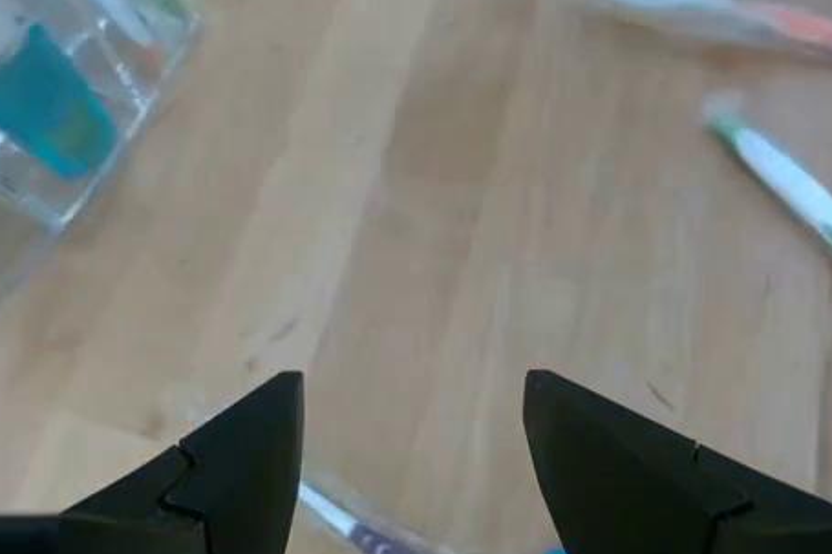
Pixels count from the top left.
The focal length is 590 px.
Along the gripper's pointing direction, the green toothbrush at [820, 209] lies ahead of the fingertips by 134 millimetres.
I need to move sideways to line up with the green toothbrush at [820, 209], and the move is 174 millimetres right.
